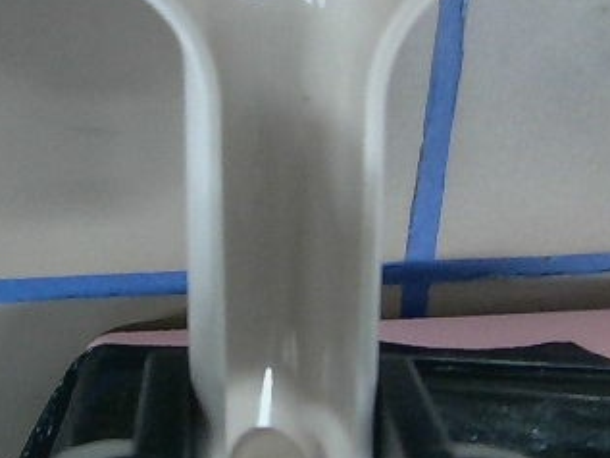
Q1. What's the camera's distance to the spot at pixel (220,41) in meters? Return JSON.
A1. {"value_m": 0.135}

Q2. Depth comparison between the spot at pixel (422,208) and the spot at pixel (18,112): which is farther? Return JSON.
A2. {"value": "spot at pixel (422,208)"}

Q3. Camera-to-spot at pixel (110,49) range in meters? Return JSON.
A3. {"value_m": 0.266}

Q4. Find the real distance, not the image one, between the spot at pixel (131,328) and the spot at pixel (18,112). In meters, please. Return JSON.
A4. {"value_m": 0.086}

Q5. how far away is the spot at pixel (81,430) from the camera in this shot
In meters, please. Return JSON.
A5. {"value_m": 0.209}

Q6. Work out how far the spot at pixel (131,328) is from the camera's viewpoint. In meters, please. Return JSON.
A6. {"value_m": 0.307}

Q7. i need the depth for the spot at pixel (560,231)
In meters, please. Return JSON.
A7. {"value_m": 0.325}

